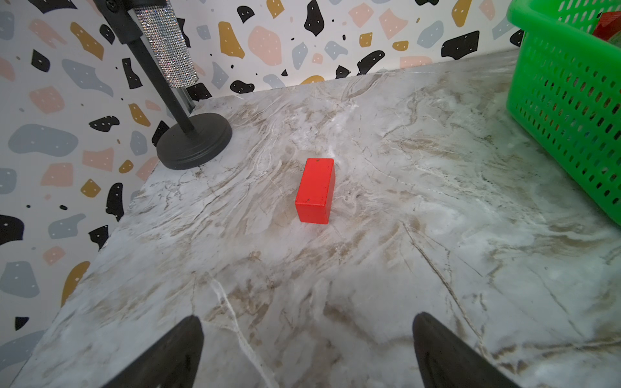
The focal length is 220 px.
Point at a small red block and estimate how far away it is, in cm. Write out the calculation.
Pixel: (313, 199)
Edges: (299, 187), (332, 192)
Apparent span = sqrt((332 - 299)^2 + (192 - 187)^2) = 33 px
True span ≈ 3.1 cm
Depth = focal length * true span / apparent span = 220 * 3.1 / 33 = 20.7 cm
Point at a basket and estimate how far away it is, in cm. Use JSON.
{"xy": [563, 101], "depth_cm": 17.9}
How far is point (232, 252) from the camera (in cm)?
20.7
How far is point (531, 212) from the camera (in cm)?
18.2
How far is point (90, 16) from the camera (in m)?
0.302
